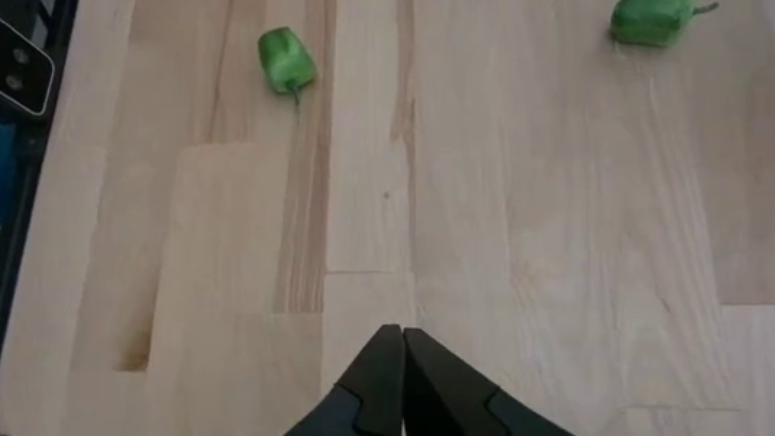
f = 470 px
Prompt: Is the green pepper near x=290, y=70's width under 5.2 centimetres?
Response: Yes.

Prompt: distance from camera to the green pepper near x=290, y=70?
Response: 26.2 centimetres.

